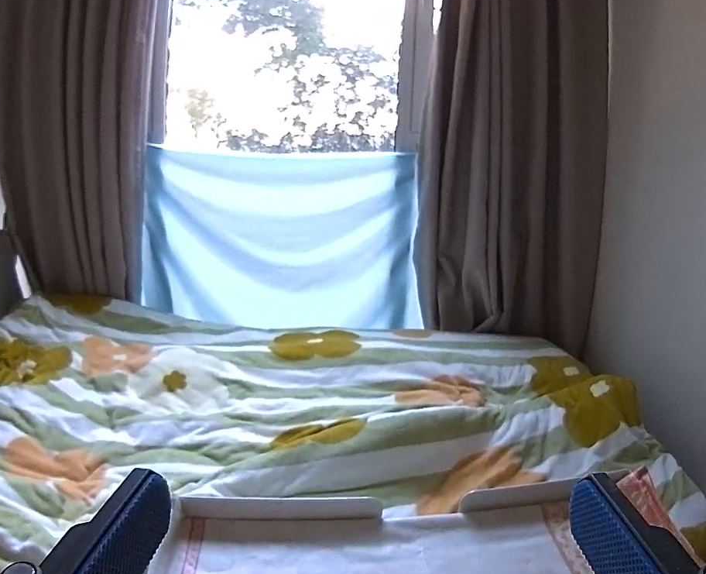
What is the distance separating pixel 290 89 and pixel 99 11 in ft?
2.51

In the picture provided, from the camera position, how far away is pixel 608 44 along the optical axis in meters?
1.34

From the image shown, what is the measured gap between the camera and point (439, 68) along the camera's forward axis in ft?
4.67

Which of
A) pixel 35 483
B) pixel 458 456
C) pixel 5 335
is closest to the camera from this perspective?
pixel 35 483

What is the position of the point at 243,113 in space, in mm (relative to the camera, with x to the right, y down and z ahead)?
(-399, -637, 1631)

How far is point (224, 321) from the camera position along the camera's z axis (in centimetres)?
176.2

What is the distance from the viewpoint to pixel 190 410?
43.22 inches

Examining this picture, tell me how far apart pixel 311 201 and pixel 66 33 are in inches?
44.12

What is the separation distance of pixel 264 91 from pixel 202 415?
3.789ft

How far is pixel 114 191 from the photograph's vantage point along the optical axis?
1483mm

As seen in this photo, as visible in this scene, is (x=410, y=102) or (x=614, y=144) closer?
(x=614, y=144)

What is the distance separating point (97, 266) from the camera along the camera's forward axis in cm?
155.5

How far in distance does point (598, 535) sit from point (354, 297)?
169.8 centimetres

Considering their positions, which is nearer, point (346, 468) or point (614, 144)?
point (346, 468)

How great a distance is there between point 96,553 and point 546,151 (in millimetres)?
1619

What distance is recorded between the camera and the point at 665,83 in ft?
3.55

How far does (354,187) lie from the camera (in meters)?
1.70

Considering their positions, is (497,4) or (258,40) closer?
(497,4)

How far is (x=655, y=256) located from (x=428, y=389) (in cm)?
77.9

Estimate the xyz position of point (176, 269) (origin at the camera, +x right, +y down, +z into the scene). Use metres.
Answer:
(-0.668, -0.078, 1.720)

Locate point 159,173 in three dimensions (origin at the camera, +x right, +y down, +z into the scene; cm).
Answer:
(-70.7, -42.8, 161.4)

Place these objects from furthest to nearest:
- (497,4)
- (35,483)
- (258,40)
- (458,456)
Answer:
(258,40)
(497,4)
(458,456)
(35,483)

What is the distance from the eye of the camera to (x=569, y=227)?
148.1 centimetres
